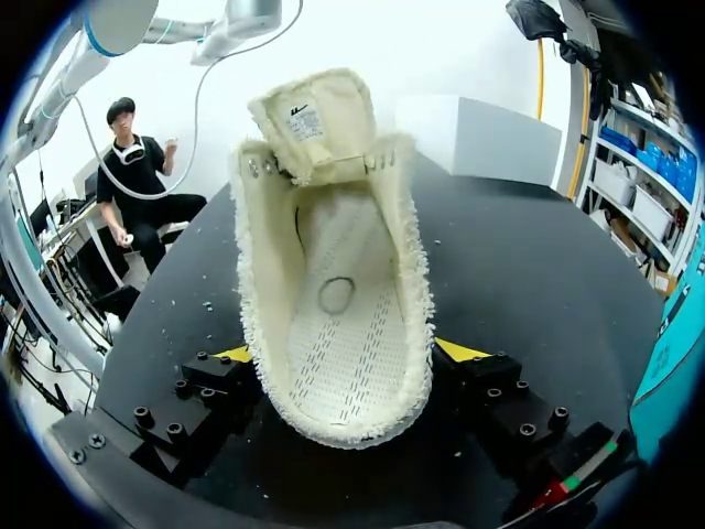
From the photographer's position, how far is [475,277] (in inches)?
6.50

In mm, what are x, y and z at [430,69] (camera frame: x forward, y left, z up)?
(1038, -479, 1215)

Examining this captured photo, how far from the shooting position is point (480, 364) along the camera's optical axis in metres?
0.070

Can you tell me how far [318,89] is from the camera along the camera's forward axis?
12.8 cm

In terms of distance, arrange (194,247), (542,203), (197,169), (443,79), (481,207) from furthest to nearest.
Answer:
1. (197,169)
2. (443,79)
3. (542,203)
4. (481,207)
5. (194,247)

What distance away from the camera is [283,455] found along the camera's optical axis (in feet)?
0.249

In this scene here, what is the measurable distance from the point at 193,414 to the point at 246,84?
1578 mm

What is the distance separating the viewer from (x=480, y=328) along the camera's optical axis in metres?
0.128

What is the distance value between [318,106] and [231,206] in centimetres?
20.7

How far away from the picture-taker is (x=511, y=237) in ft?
0.682

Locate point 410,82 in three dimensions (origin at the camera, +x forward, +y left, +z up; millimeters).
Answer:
(1095, -347, 1117)

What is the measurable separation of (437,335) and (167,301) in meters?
0.209

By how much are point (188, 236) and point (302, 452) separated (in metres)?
0.262

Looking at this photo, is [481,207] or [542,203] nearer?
[481,207]

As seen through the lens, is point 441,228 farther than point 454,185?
No

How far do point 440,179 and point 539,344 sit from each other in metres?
0.293

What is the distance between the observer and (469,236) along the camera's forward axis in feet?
0.685

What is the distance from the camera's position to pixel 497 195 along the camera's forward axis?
0.967 feet

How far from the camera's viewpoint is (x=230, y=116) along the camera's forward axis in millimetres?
1098

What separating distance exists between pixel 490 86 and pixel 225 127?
183.7cm

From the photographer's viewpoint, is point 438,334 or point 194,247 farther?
point 194,247

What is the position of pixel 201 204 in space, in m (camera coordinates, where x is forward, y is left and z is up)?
(1.137, 0.909, 0.343)

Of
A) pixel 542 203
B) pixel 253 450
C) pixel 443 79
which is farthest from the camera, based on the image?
pixel 443 79
